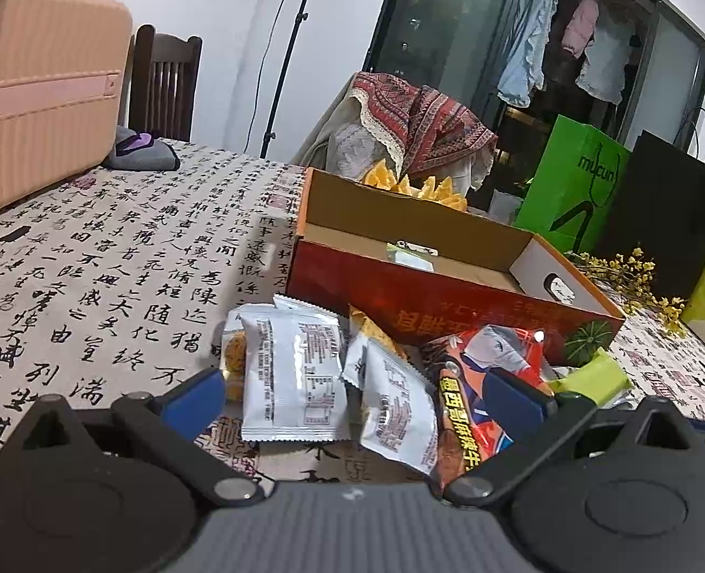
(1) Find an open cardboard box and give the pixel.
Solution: (445, 300)
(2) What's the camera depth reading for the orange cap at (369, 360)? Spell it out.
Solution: can't see any orange cap
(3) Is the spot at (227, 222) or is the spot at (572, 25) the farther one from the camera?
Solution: the spot at (572, 25)
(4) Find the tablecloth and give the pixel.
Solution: (88, 258)
